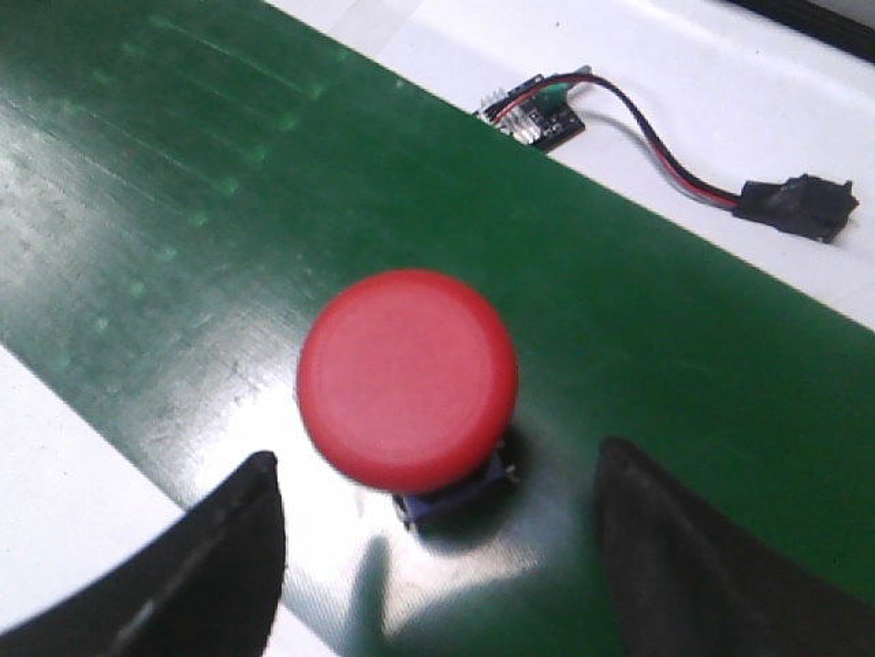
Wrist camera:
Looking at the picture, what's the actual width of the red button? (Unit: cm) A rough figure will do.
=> 4
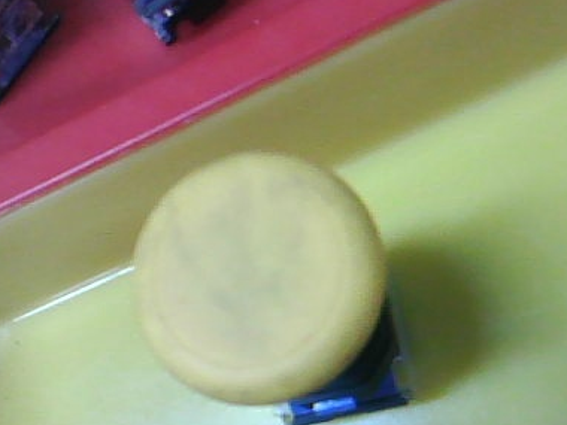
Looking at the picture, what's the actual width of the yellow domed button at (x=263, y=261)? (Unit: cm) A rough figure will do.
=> 4
